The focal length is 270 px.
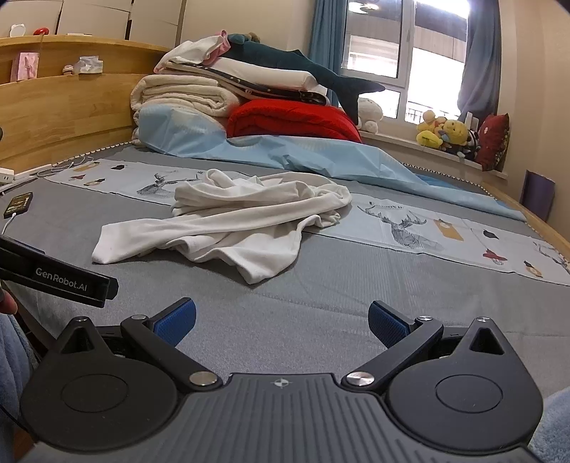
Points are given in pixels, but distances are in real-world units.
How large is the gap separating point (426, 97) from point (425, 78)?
182mm

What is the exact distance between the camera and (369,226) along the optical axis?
21.78 inches

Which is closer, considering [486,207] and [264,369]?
[264,369]

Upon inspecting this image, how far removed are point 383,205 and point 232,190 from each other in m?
0.435

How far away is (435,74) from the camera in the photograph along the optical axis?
1743 millimetres

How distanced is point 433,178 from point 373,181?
0.474 meters

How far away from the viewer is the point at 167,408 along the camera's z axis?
0.144ft

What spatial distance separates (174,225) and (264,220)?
0.481 feet

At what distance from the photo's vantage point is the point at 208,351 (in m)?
0.233

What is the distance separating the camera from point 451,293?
34.8 centimetres

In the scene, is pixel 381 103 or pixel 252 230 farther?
pixel 381 103

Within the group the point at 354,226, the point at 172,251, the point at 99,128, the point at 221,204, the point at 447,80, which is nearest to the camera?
the point at 172,251

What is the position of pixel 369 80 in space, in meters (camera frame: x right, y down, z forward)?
(0.391, -0.716, 1.002)

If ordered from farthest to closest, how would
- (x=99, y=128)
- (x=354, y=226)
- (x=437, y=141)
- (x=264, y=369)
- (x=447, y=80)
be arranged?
(x=447, y=80), (x=437, y=141), (x=99, y=128), (x=354, y=226), (x=264, y=369)

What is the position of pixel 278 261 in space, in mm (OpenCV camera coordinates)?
(-6, 29, 368)

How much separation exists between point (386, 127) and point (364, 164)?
4.739 ft

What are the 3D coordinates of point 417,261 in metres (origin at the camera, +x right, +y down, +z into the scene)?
(0.242, 0.038, 0.434)

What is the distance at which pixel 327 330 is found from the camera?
276mm

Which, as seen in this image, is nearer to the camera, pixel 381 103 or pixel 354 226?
pixel 354 226

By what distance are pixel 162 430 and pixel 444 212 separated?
874mm

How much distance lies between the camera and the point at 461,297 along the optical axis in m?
0.341

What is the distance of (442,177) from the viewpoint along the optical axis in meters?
1.257

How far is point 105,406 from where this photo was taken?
0.040 m
